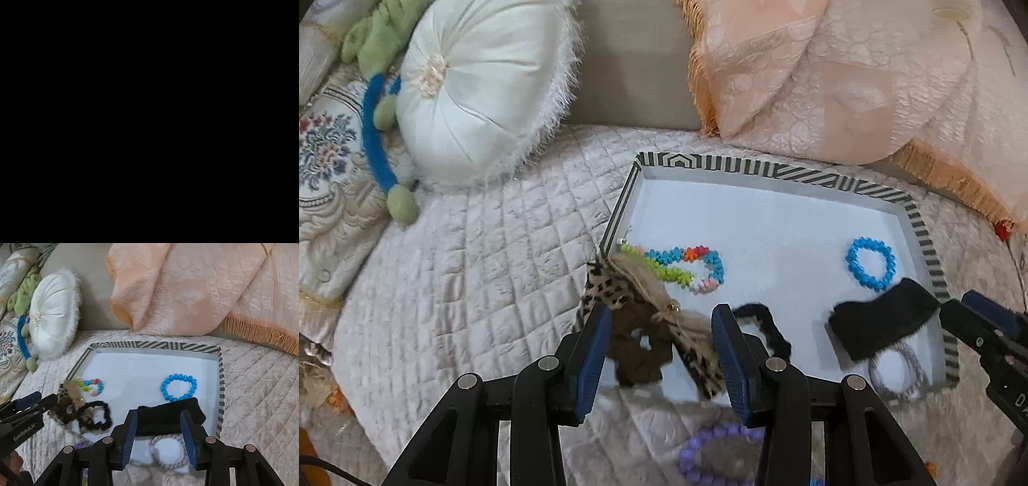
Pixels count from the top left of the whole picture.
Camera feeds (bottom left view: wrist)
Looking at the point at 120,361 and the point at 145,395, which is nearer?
the point at 145,395

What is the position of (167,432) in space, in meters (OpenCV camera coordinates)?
(0.024, 0.094, 0.173)

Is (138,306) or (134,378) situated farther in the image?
(138,306)

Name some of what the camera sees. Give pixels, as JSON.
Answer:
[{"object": "beaded bracelet", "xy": [178, 387]}, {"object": "limp black band", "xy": [171, 419]}]

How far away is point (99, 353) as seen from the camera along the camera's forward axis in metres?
0.373

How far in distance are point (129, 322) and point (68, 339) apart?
22.4 cm

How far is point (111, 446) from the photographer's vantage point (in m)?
0.068

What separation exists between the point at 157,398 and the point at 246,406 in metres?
0.161

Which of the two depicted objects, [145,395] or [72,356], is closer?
[145,395]

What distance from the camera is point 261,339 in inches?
9.39

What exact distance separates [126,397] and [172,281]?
0.910ft

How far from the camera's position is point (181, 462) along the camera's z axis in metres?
0.150

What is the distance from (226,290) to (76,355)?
0.461 metres

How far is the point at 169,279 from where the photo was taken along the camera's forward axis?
10.97 inches

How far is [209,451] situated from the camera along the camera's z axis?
62 millimetres

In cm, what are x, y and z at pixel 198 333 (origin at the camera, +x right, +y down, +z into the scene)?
(12.1, -7.8, 32.0)

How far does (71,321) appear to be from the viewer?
39.5 centimetres

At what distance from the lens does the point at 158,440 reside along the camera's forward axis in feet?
0.597
